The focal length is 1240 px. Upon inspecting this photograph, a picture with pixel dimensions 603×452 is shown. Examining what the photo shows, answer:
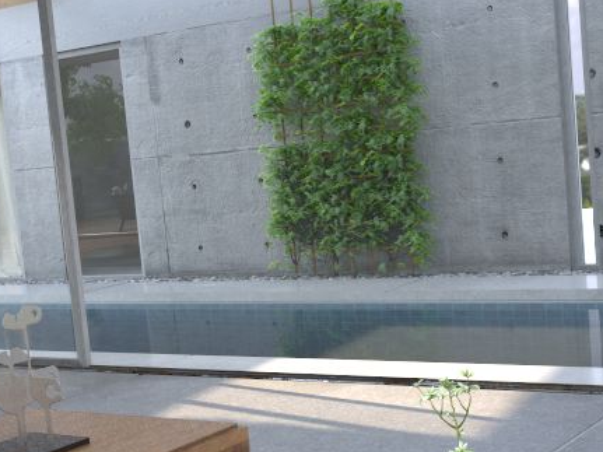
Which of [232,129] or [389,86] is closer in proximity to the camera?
[389,86]

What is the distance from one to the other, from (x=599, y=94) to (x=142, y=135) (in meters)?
4.69

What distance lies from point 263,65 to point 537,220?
290 cm

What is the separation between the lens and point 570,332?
812 centimetres

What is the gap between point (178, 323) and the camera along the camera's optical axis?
9982 millimetres

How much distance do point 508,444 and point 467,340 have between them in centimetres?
287

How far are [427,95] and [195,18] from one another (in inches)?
102

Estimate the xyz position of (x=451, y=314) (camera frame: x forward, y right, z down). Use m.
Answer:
(9.27, 1.08, 0.65)

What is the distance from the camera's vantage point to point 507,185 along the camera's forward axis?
35.2 feet

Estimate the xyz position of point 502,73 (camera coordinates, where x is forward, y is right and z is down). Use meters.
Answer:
(10.65, 1.64, -1.25)

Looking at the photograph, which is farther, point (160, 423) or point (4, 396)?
point (160, 423)

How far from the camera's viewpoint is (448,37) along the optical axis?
35.6ft

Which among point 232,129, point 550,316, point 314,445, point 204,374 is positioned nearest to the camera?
point 314,445

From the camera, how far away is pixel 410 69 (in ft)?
35.4

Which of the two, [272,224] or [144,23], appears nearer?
[272,224]

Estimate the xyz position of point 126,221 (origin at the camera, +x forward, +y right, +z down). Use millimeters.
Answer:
(13080, -1852, -48)

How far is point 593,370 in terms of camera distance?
662 cm

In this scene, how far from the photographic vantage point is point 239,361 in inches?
303

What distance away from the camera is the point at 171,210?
1265cm

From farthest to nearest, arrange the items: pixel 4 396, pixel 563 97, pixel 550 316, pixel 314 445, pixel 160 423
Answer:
pixel 563 97, pixel 550 316, pixel 314 445, pixel 160 423, pixel 4 396

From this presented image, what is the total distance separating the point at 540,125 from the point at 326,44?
2.00m

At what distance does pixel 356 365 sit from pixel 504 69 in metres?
4.20

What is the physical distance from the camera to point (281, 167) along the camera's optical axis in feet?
38.3
